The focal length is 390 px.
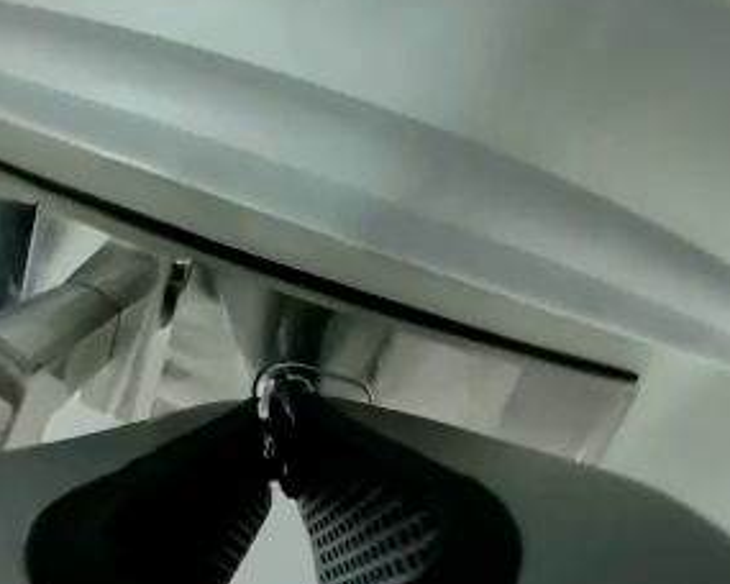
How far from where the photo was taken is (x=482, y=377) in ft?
0.464

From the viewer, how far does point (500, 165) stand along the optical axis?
89 mm

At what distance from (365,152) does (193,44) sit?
4.8 cm

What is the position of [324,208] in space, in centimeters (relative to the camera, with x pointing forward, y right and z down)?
(9.1, -1.0, -2.0)

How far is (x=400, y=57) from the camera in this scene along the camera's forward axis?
0.248 ft

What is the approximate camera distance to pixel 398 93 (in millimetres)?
80

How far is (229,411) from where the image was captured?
10.0 cm

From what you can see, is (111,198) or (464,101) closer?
(464,101)

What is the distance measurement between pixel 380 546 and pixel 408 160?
8.5 cm

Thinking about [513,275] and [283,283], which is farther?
[283,283]

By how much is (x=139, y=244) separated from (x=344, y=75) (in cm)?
8.6

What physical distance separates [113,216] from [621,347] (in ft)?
0.576

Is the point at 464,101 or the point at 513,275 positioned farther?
the point at 513,275

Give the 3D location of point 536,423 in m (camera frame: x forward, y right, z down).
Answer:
(0.155, 0.069, 0.053)

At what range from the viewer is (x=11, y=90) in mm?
69

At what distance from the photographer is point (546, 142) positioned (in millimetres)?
87

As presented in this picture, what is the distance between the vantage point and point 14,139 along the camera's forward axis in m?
0.092

